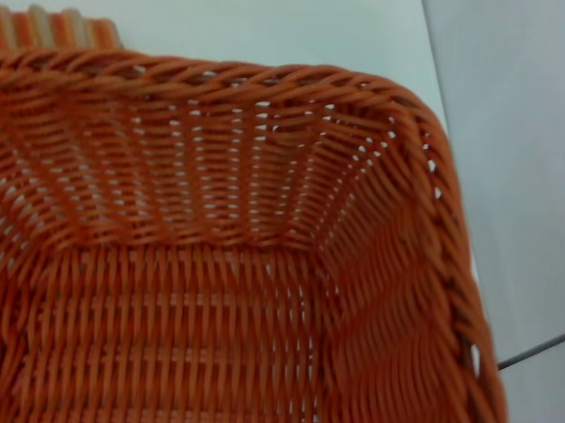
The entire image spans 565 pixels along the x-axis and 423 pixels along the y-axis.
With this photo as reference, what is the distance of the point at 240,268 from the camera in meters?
0.295

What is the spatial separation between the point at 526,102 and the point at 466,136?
0.059 metres

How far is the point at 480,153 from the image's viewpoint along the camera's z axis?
0.371 metres

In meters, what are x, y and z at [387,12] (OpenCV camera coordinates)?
(0.084, -0.159, 0.459)

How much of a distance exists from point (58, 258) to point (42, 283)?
14 millimetres

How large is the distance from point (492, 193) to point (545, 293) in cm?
7.8

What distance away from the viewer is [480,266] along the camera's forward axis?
350mm

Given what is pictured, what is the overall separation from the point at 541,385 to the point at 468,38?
0.244 metres

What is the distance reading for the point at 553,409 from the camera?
0.276 metres

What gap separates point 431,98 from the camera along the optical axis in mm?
424

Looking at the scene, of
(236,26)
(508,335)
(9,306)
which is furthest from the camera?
(236,26)

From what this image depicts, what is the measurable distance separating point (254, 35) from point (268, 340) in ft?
0.702

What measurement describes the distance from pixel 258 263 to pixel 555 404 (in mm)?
159

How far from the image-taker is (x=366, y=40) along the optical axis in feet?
1.414

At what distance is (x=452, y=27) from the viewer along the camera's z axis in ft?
1.428

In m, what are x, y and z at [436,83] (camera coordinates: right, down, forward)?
(0.116, -0.097, 0.434)

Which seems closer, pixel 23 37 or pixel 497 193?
pixel 23 37

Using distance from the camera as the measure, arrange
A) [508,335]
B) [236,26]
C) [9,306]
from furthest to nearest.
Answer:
1. [236,26]
2. [508,335]
3. [9,306]

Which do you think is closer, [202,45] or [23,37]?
[23,37]

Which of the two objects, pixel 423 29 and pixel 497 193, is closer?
pixel 497 193

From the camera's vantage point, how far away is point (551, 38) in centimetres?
32.2

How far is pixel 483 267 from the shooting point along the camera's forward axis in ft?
1.139

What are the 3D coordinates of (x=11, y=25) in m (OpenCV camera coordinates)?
(-0.129, -0.089, 0.280)
